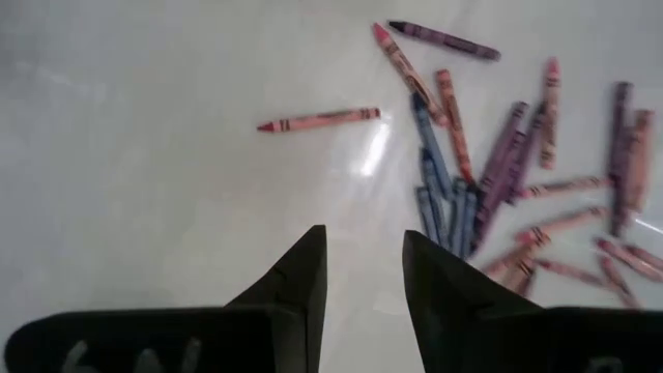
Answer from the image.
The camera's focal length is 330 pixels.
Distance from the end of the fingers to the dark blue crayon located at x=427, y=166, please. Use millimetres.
177 mm
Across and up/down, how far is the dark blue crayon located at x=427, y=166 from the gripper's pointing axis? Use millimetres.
65 mm right / 22 mm down
